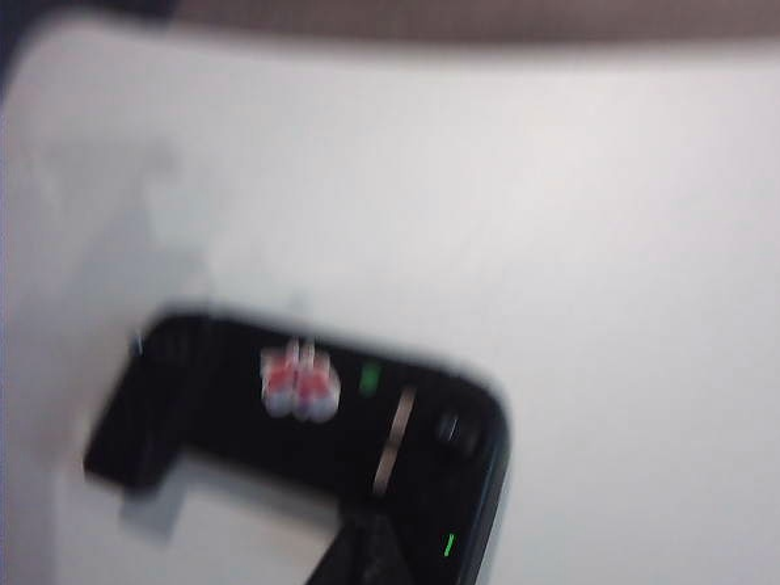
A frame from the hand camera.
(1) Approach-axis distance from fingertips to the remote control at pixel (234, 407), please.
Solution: That'd be 18.1 centimeters.
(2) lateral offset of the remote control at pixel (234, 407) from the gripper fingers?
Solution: From here, 9.7 centimeters to the left.
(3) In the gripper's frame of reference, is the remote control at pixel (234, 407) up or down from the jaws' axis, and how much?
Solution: Move 12.8 centimeters down.
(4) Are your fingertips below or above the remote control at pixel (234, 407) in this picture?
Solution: In the picture, the fingertips are below the remote control at pixel (234, 407).
